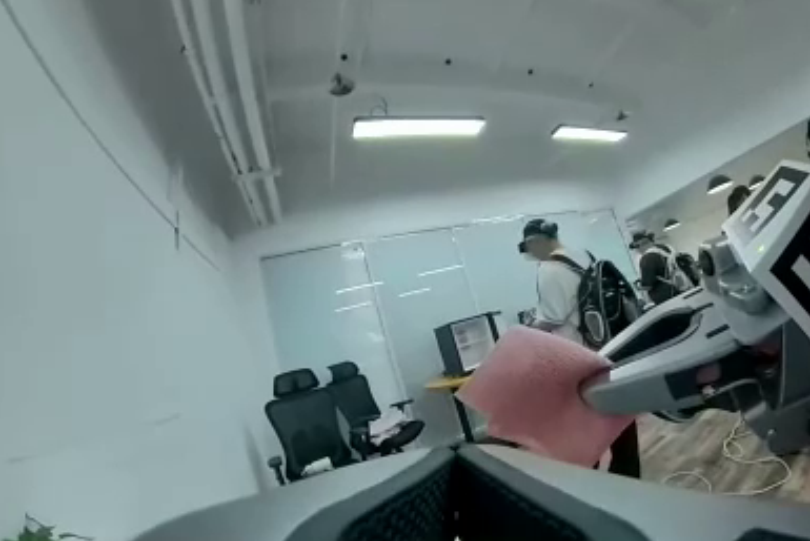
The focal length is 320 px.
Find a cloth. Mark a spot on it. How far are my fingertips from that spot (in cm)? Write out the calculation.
Where the fingertips would meet: at (469, 442), depth ≈ 11.0 cm
Cloth: at (537, 392), depth ≈ 21.1 cm
Forward = object depth − fingertip depth = 21.1 − 11.0 = 10.1 cm
Right of the fingertips ≈ 5.5 cm
Down from the fingertips ≈ 1.3 cm
Distance = √(forward² + right² + down²) = √(10.1² + 5.5² + 1.3²) = 11.6 cm
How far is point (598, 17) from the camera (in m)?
2.527
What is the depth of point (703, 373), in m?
0.141
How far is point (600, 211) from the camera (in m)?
4.788
